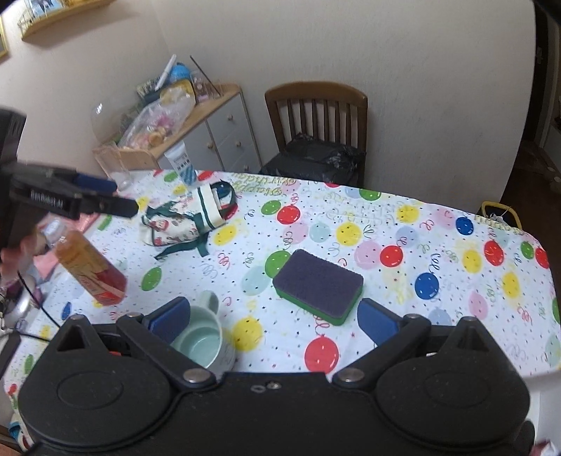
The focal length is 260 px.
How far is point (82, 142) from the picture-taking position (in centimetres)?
70.4

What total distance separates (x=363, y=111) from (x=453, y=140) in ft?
1.36

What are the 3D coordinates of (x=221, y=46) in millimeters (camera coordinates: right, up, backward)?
(-228, 817, -869)

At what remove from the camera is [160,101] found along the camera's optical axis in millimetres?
739

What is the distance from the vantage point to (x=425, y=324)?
86 millimetres

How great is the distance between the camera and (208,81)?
3.089 ft

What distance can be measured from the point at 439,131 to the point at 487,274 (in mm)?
793

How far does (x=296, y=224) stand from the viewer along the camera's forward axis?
43.1cm

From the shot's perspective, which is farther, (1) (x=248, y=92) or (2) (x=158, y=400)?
(1) (x=248, y=92)

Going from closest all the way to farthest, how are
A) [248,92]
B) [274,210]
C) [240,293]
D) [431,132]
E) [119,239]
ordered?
[240,293]
[274,210]
[119,239]
[431,132]
[248,92]

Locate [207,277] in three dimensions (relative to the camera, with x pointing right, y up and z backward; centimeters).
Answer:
(-10.6, -6.0, -39.4)

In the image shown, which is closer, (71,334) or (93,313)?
(71,334)

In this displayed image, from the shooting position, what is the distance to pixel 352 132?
94.0 centimetres

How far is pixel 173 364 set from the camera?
0.06m

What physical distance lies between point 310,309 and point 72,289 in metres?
0.50

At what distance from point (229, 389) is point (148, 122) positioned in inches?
34.31

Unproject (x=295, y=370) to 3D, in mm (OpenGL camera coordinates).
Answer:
(23, -154, -279)

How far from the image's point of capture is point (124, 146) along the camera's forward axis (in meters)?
0.71

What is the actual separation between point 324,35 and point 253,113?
0.49 m

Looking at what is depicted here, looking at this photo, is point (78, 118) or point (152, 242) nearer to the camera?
point (152, 242)

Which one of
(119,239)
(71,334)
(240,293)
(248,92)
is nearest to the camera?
(71,334)

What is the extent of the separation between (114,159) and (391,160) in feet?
3.45

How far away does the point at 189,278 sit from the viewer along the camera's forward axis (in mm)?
401
